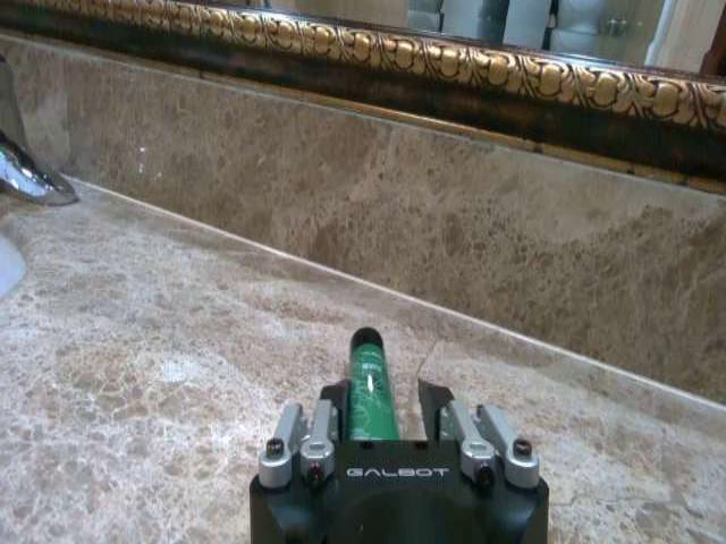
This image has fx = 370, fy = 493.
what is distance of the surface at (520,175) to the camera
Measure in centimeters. 31.1 cm.
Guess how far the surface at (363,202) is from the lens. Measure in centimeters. 36.6 cm.
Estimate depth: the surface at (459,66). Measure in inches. 11.7 in.
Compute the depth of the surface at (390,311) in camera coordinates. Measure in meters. 0.348 m.
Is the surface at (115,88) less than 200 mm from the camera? No.
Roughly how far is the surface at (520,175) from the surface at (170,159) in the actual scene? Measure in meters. 0.389 m.
